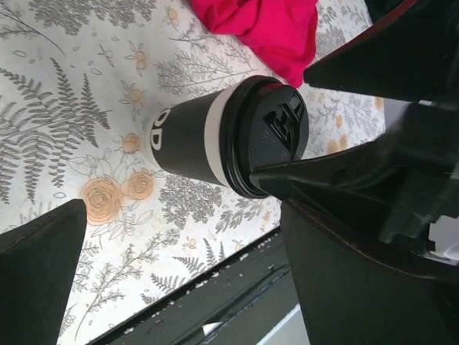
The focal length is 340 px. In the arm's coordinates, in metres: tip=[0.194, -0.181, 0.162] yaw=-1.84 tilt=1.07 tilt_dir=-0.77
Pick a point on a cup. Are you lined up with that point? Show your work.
Cup: at (233, 131)
Going straight down, the gripper lands at: (58, 183)
Gap right in the image ≈ 0.069 m
Gap up in the image ≈ 0.037 m
Image right, in the arm's axes = (cos(yaw), sin(yaw)) = (cos(-1.84), sin(-1.84)) = (-0.266, -0.964)
Image up, in the arm's axes = (-sin(yaw), cos(yaw)) = (0.964, -0.266)
Move = gap right × image right + gap up × image up = 0.069 × (-0.266, -0.964) + 0.037 × (0.964, -0.266) = (0.017, -0.076) m
Goal = tip + move = (0.194, -0.181) + (0.017, -0.076) = (0.211, -0.257) m
Length of the move = √(0.017² + (-0.076)²) = 0.078 m
Lined up (within 0.02 m)? 0.078 ≥ 0.02, so no
